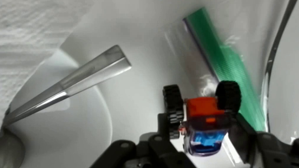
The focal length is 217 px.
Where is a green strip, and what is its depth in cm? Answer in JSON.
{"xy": [232, 74], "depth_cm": 17.5}
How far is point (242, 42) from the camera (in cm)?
16.8
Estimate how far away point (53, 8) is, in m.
0.14
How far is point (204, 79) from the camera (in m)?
0.18
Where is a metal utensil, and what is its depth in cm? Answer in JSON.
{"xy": [87, 76], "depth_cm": 16.3}
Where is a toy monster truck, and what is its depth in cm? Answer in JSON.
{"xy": [202, 121], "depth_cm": 14.4}
